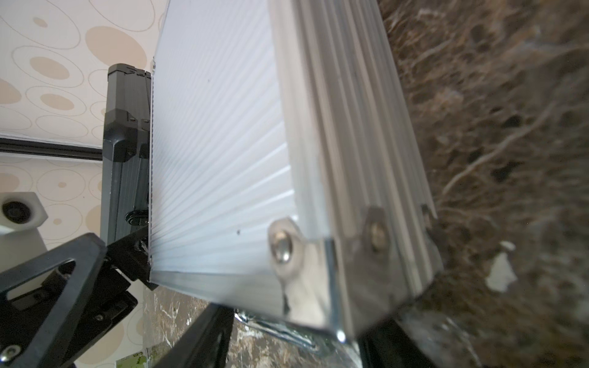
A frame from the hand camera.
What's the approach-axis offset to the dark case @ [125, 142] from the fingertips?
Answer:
202mm forward.
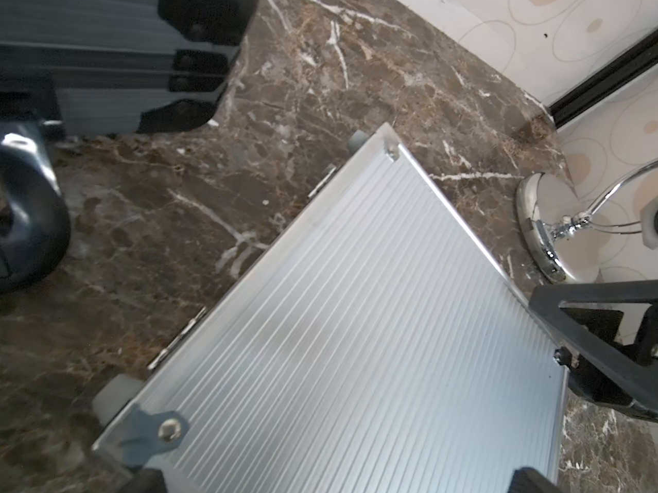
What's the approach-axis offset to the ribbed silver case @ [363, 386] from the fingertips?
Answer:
79mm forward.
